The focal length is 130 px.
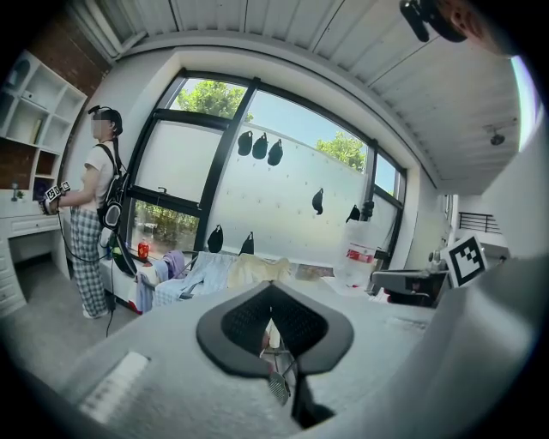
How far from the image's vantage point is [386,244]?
1616 mm

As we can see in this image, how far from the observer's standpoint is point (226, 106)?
103.3 cm

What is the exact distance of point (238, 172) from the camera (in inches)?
44.90

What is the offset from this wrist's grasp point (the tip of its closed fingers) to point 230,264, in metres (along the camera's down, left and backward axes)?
(0.221, 0.251, -0.611)

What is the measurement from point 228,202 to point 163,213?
0.660 metres

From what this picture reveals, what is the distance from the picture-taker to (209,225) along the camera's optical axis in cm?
111.2

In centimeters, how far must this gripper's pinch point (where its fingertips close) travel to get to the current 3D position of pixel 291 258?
128.0

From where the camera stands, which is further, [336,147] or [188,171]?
[336,147]

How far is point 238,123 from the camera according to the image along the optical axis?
1013 millimetres

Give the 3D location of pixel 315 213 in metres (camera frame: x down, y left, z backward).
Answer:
(-0.052, -0.458, -1.325)

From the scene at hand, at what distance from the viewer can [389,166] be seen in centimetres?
161.9

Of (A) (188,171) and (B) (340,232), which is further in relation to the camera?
(B) (340,232)

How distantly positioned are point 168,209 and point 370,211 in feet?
5.522

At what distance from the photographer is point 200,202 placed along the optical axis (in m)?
1.011

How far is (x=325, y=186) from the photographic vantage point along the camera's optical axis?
4.346 ft

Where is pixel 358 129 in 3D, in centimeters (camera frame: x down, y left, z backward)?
(-118.7, -115.1, -134.1)

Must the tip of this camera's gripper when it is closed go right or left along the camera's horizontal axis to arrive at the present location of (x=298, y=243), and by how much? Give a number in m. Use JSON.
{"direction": "right", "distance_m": 0.266}

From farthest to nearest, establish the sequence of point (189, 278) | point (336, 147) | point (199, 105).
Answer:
point (336, 147), point (199, 105), point (189, 278)

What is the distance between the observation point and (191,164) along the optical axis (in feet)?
3.298

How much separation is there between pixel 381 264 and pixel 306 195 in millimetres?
1805

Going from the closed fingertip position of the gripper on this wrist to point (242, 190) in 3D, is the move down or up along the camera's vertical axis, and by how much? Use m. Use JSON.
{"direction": "up", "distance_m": 0.304}

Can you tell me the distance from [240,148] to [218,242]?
883 mm

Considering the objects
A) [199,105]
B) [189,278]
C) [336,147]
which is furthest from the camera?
[336,147]

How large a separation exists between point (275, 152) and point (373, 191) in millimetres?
1300

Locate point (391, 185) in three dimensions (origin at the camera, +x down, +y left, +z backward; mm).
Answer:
(-533, -1966, -1653)

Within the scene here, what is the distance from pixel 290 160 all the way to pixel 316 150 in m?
0.348

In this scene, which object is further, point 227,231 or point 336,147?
point 336,147
